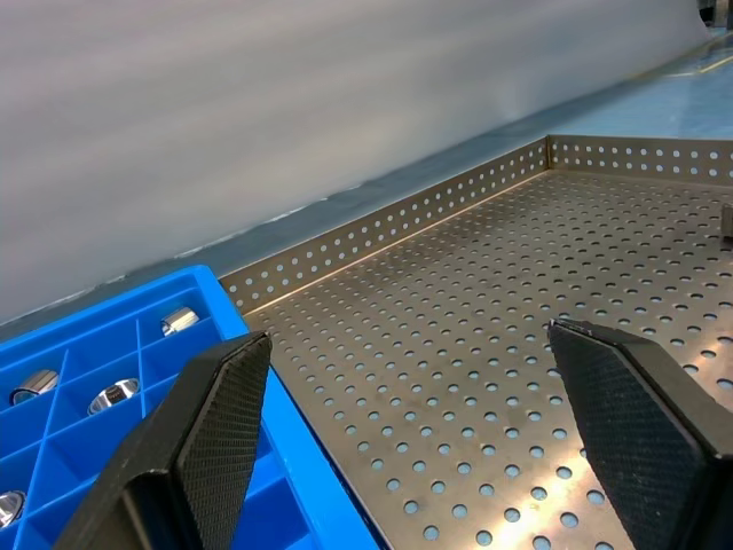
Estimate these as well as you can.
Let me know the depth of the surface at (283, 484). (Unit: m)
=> 0.186
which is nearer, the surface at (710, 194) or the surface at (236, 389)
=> surface at (236, 389)
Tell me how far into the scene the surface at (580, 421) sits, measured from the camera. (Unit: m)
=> 0.094
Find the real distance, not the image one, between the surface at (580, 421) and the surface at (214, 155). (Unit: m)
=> 0.563
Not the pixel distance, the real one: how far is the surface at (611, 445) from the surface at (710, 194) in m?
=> 0.422
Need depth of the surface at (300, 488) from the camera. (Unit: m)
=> 0.139
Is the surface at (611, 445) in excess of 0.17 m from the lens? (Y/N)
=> N
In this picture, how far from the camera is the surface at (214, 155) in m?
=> 0.570
